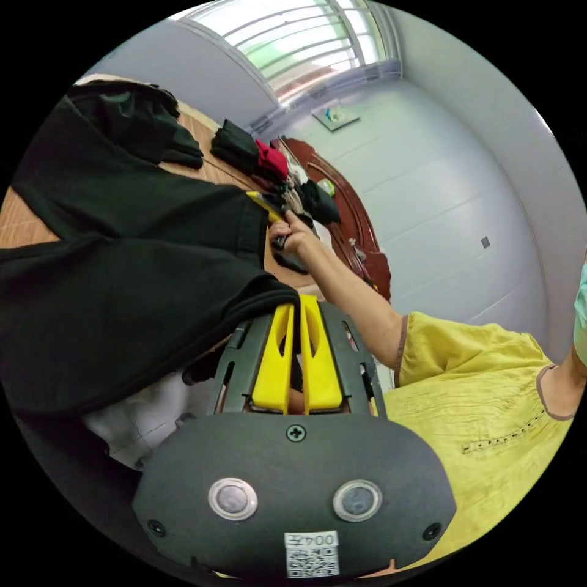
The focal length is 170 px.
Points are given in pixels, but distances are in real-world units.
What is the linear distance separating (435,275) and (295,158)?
2383 millimetres

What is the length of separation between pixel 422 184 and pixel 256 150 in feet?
6.605

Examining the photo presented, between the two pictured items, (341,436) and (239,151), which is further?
(239,151)

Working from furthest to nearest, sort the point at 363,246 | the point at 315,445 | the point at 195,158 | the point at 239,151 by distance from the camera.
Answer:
the point at 363,246 → the point at 239,151 → the point at 195,158 → the point at 315,445

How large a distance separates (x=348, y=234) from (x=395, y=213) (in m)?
0.680

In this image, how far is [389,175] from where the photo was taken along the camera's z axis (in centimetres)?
165.6

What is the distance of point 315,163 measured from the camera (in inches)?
73.90

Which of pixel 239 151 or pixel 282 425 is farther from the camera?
pixel 239 151

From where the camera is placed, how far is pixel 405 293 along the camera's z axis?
1.875 metres

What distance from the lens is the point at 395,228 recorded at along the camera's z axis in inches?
70.11

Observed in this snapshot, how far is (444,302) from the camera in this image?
1674mm

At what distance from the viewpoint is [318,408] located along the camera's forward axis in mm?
60

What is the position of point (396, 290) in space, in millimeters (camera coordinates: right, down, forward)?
(1254, -111, 1918)

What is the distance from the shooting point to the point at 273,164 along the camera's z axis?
41.59 inches

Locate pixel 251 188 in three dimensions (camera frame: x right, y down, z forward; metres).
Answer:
(-0.308, -0.766, 1.019)

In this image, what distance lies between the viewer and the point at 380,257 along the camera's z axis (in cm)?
185.9

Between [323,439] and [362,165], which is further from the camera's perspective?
[362,165]

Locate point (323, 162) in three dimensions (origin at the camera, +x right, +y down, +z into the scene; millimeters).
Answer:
(370, -1820, 1858)

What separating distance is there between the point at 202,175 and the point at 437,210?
243.4 centimetres

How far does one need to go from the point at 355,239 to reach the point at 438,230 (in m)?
1.097

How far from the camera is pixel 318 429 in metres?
0.047

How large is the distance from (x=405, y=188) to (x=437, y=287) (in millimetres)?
1306

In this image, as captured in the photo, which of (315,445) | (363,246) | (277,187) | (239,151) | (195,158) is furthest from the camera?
(363,246)
